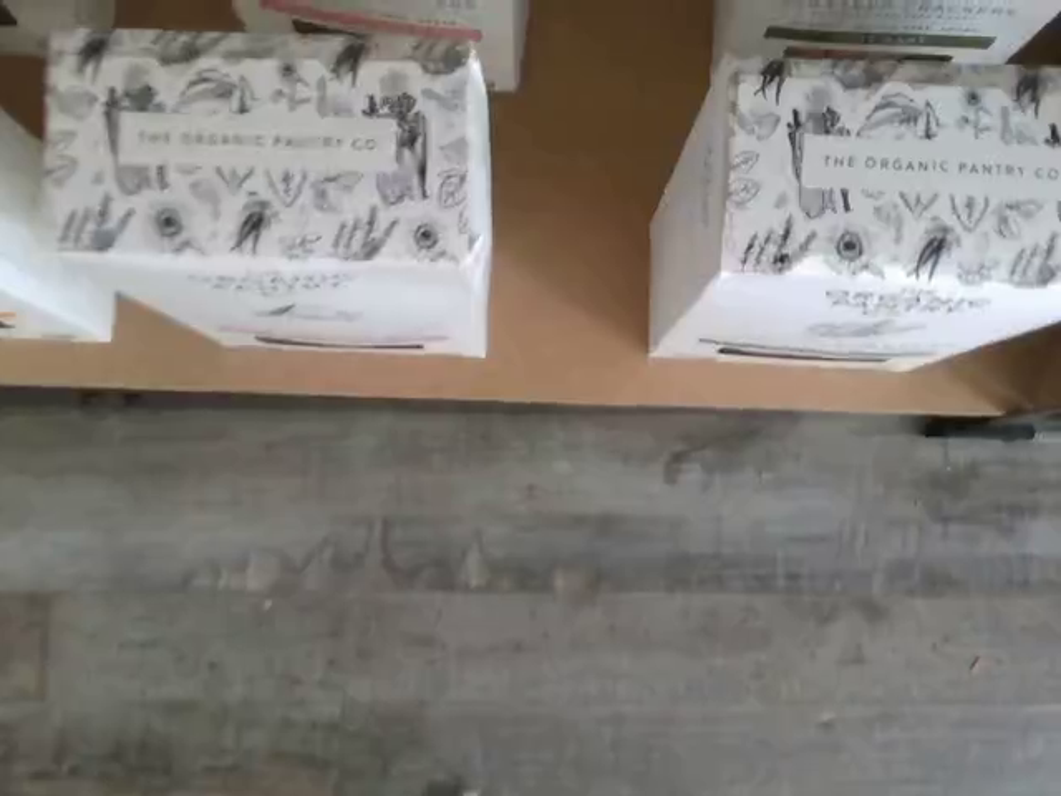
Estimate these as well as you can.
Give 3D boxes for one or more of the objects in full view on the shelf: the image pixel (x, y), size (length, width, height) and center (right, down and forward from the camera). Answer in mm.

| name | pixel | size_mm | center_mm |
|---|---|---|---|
| white patterned cracker box | [324, 193] | [122, 70, 187] | [-74, -58, 372] |

